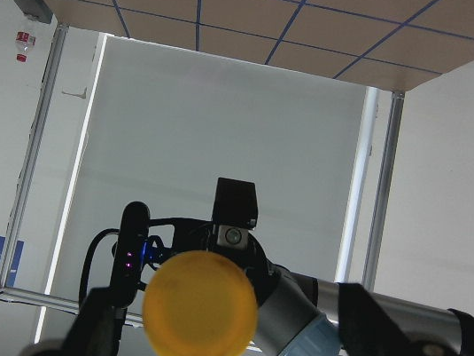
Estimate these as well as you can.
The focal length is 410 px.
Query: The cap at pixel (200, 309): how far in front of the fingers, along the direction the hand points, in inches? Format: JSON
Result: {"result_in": 2.3}
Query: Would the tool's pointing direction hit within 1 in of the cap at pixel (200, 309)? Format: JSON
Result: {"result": false}
